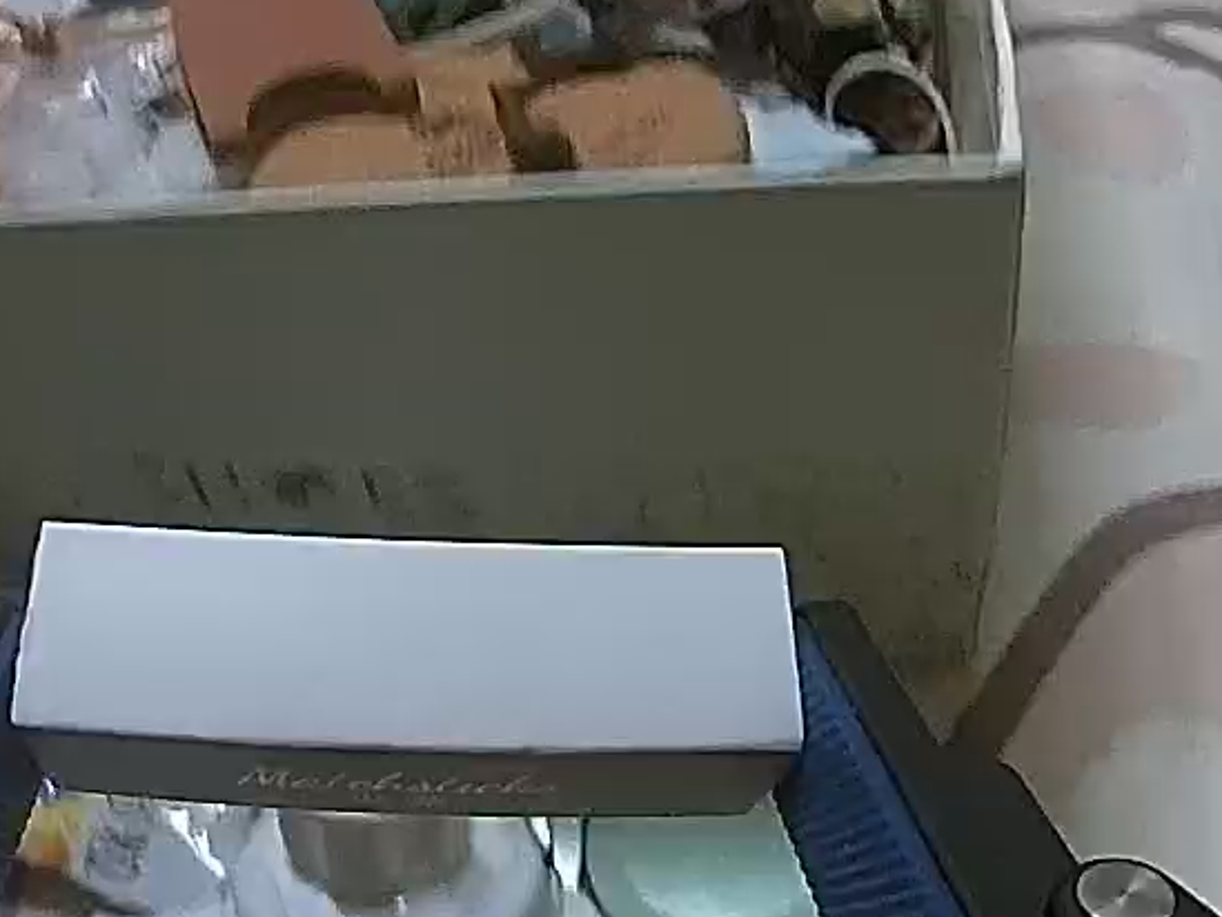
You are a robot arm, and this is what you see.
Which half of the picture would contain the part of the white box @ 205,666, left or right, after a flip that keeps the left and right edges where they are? left
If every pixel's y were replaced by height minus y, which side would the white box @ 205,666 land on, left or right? left
